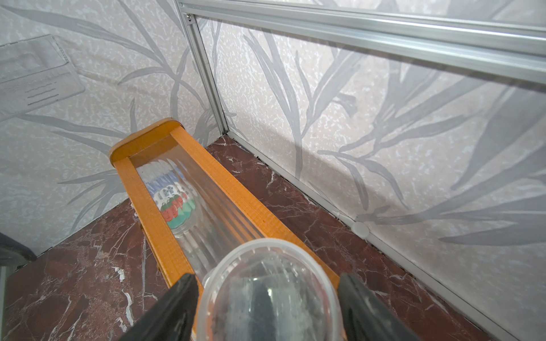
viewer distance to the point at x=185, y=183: 238 mm
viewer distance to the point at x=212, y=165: 244 mm
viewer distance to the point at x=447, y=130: 257 mm
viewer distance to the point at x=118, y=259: 493 mm
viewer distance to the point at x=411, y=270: 410 mm
